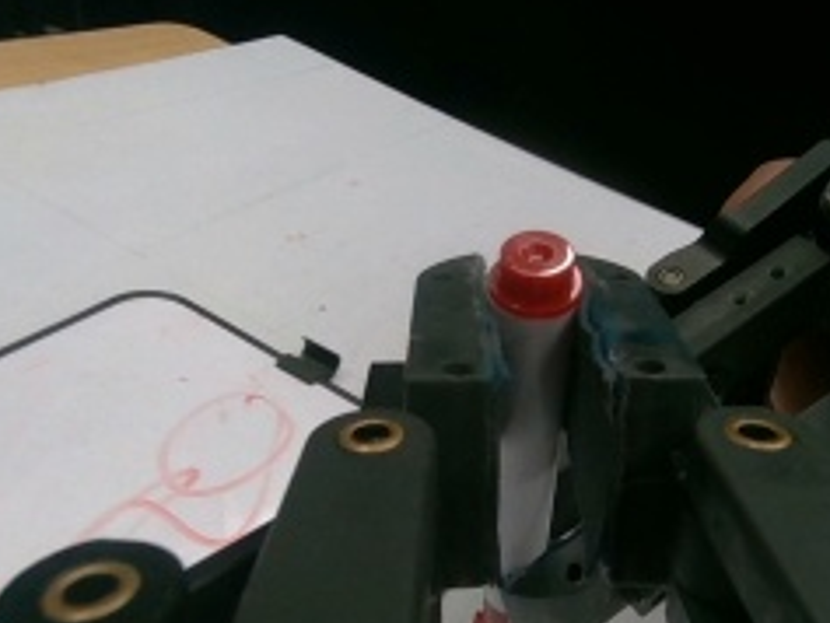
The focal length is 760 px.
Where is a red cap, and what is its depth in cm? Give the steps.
Pixel: (537, 274)
Endpoints: (492, 274), (579, 274)
Size in the image = 579 - 492 = 87 px
Actual size ≈ 1.2 cm
Depth = focal length × actual size / size in the image = 760 × 1.2 / 87 = 10.5 cm
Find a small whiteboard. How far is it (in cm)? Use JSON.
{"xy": [120, 432], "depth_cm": 23.3}
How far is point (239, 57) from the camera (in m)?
0.508
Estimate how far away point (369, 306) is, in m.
0.326
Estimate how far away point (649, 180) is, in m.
0.622
